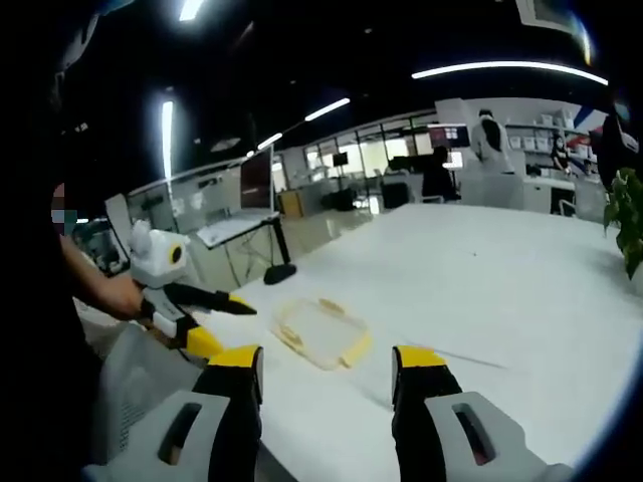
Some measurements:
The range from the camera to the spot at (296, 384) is 26 centimeters.
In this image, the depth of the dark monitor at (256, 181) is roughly 77 centimeters.
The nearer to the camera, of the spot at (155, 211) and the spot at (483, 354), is the spot at (483, 354).
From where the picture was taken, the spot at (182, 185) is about 428 centimeters away.
